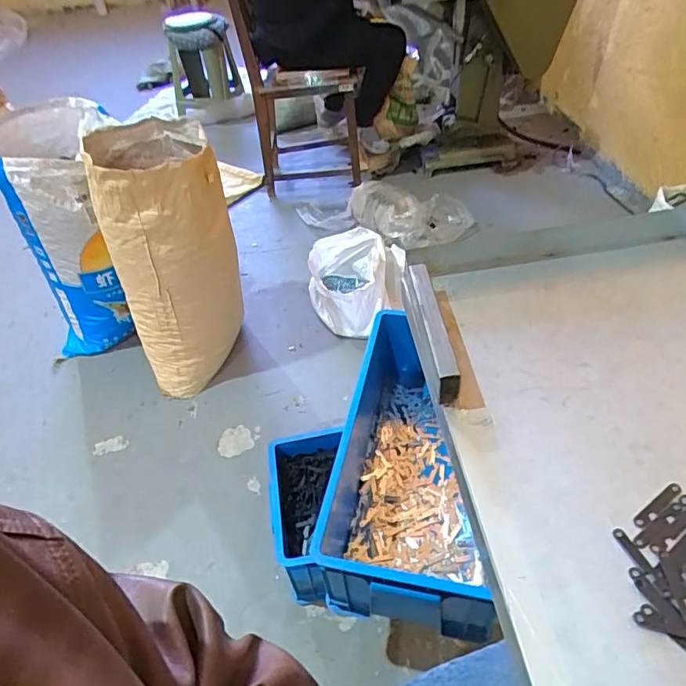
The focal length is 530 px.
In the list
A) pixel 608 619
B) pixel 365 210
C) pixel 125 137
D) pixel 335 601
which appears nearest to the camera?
pixel 608 619

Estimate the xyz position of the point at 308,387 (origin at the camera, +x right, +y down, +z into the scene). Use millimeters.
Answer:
(-107, 139, 1649)

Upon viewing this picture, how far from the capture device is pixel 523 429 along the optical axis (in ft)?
1.521

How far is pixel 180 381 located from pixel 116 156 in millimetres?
665

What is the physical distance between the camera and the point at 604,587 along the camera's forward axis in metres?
0.361

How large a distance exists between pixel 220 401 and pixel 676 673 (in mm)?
1426

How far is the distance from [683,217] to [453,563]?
679mm

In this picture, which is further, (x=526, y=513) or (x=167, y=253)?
(x=167, y=253)

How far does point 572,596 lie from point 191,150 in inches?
57.54

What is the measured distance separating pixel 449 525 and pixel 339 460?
0.265 m

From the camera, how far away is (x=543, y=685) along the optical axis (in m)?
0.324

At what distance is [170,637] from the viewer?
0.981ft

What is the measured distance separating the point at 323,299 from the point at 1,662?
1702mm

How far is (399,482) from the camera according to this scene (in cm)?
110.3

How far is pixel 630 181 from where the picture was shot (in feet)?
8.211

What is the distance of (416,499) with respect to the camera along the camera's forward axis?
1073mm

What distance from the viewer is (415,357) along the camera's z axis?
4.155 feet

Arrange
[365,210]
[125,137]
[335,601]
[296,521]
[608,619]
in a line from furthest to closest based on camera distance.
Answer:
[365,210] → [125,137] → [296,521] → [335,601] → [608,619]

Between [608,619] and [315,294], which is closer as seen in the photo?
[608,619]

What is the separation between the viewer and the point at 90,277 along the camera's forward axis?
62.64 inches

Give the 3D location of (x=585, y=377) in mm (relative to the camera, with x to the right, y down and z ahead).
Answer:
(230, 33, 499)

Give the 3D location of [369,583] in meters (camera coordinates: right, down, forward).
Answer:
(0.039, 0.360, 0.786)

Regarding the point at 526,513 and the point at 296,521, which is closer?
the point at 526,513
